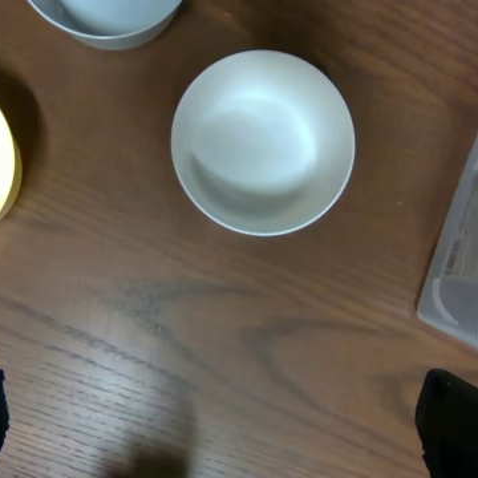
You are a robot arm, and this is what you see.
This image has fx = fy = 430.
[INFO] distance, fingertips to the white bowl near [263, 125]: 10 in
